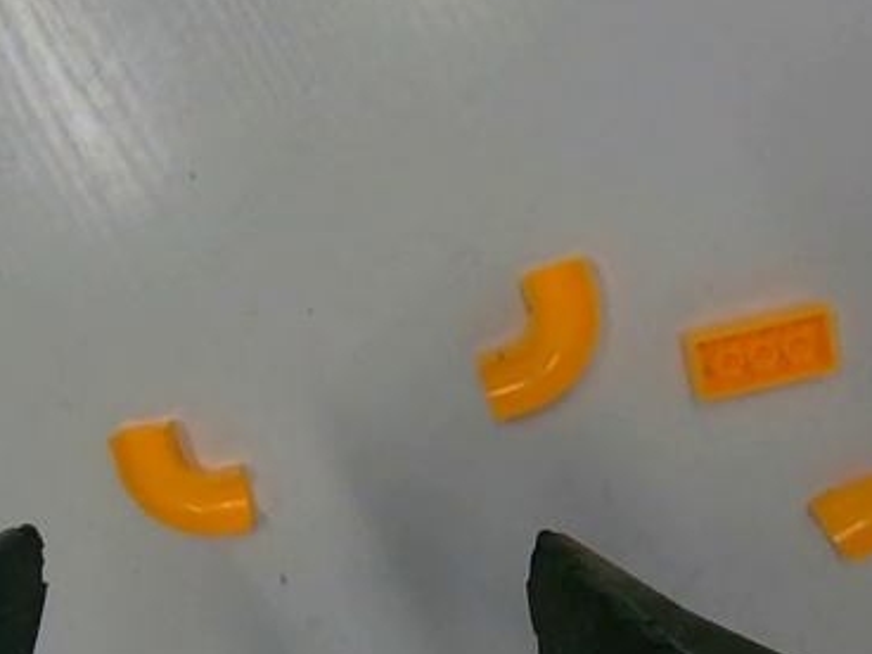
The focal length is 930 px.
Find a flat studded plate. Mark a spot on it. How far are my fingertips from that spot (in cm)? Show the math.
Where the fingertips would meet: pixel (282, 551), depth: about 14.9 cm
Flat studded plate: pixel (761, 351), depth: about 21.8 cm
Ahead = object depth - fingertip depth = 21.8 - 14.9 = 6.9 cm
Right of the fingertips: about 11.1 cm
Down from the fingertips: about -3.8 cm
Straight-line distance = sqrt(ahead^2 + right^2 + down^2) = sqrt(6.9^2 + 11.1^2 + (-3.8)^2) = 13.6 cm
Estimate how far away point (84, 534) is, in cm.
26.2
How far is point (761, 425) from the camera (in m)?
0.23
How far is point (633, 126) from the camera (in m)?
0.21
